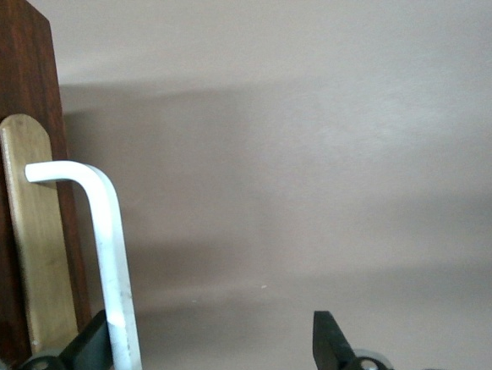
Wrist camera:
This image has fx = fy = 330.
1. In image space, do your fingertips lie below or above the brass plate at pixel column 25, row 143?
below
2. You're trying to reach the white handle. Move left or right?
left
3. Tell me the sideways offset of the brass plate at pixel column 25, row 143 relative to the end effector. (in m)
left: 0.084 m
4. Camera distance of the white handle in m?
0.134 m
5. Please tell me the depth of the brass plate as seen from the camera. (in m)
0.144 m
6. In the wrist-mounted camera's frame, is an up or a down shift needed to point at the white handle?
up
